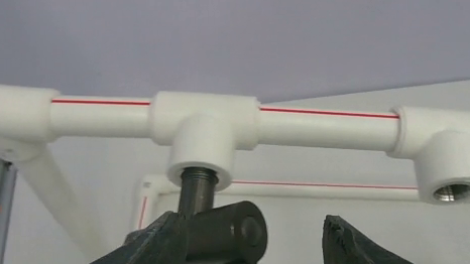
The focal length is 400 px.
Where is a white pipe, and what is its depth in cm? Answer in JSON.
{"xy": [41, 171], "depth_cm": 27.9}
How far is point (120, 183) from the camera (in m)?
0.667
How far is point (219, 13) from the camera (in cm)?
60.8
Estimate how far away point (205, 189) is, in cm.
21.7
